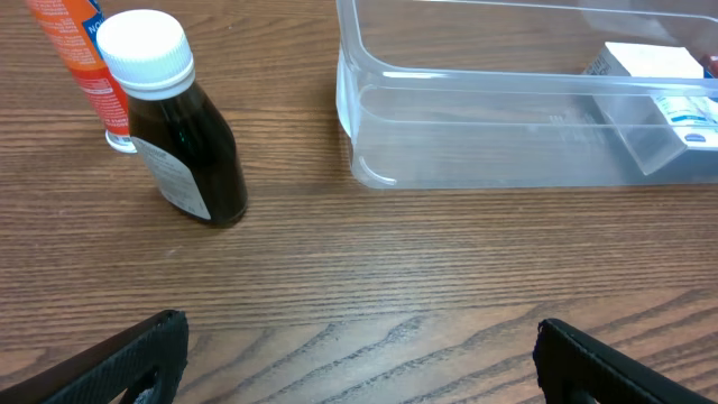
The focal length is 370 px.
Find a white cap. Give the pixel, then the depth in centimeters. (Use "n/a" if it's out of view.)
(146, 52), 12.7 centimeters

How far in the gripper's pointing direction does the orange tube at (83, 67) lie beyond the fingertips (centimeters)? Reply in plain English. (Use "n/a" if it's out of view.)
It's 12.6 centimeters.

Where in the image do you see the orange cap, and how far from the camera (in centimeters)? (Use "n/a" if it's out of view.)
n/a

